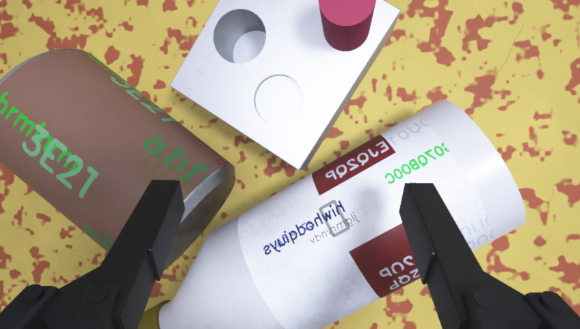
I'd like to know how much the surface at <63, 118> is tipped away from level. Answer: 23°.
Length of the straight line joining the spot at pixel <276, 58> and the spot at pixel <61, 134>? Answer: 0.106 meters.
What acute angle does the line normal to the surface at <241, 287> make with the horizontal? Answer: 80°.
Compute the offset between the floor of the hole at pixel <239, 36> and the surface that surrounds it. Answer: 0.036 meters.
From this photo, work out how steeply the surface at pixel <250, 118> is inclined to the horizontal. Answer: 0°.
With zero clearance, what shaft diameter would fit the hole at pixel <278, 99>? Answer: 0.025 meters.
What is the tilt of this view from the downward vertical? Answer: 8°.
